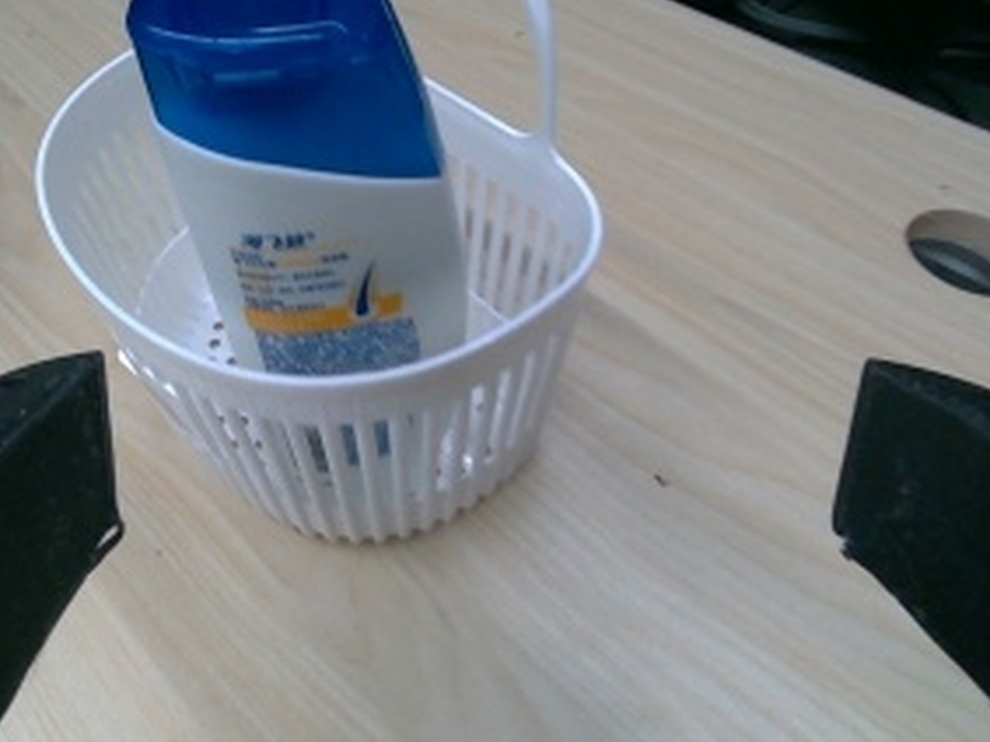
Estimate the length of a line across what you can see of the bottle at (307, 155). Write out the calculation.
Physical size ≈ 5.4 cm
Edges: (178, 193), (437, 119)
Apparent size = √((437 - 178)² + (193 - 119)²) = 269 px
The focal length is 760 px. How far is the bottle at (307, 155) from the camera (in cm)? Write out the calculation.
Depth = focal length · physical size / apparent size = 760 · 5.4 / 269 = 15.3 cm
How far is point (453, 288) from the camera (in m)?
0.181
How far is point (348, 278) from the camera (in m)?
0.161
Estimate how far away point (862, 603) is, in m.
0.225
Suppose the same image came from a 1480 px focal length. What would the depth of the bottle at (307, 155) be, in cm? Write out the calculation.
Depth = focal length · physical size / apparent size = 1480 · 5.4 / 269 = 29.7 cm
